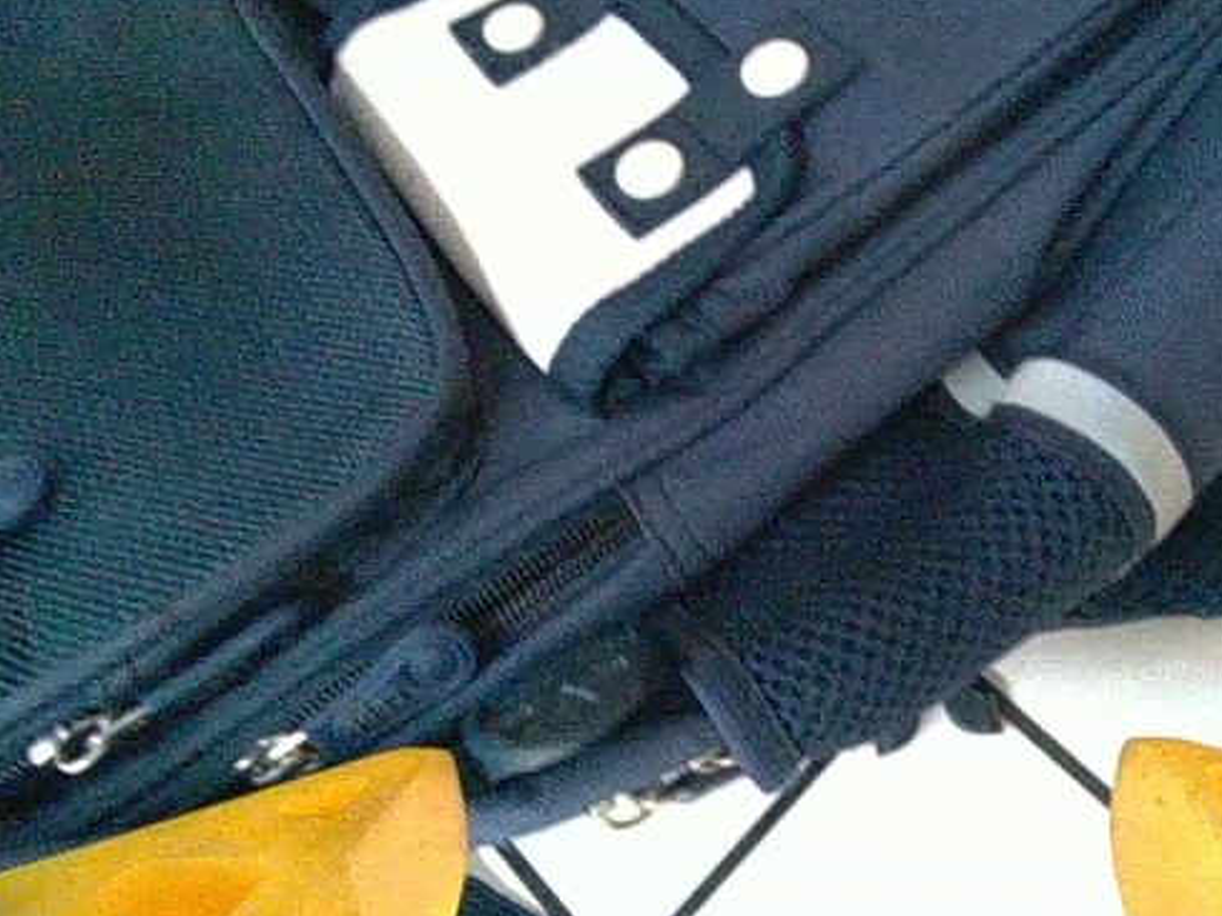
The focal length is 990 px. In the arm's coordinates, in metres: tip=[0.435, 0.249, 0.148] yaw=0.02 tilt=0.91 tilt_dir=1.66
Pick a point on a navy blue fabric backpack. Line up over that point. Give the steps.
Navy blue fabric backpack: pixel (184, 319)
Spot straight below the gripper: (843, 853)
Gap right in the picture ≈ -0.122 m
Gap up in the picture ≈ 0.096 m
Picture right, in the arm's axes = (cos(yaw), sin(yaw)) = (cos(0.02), sin(0.02)) = (1.000, 0.020)
Picture up, in the arm's axes = (-sin(yaw), cos(yaw)) = (-0.020, 1.000)
Move = gap right × picture right + gap up × picture up = -0.122 × (1.000, 0.020) + 0.096 × (-0.020, 1.000) = (-0.124, 0.094) m
Goal = tip + move = (0.435, 0.249) + (-0.124, 0.094) = (0.311, 0.343) m
Distance to move = √((-0.124)² + 0.094²) = 0.156 m
Lined up to begin with (within 0.02 m)? 0.156 ≥ 0.02, so no
